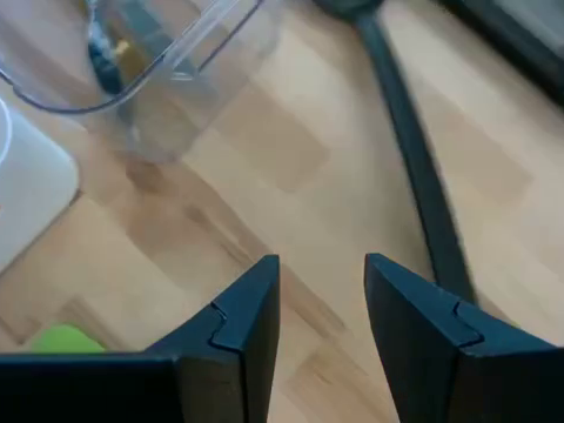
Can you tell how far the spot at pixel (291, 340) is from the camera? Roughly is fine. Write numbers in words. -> twenty-four centimetres
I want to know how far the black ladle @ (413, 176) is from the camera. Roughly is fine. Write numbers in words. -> twenty-five centimetres
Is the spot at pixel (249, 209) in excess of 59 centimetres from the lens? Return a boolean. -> false
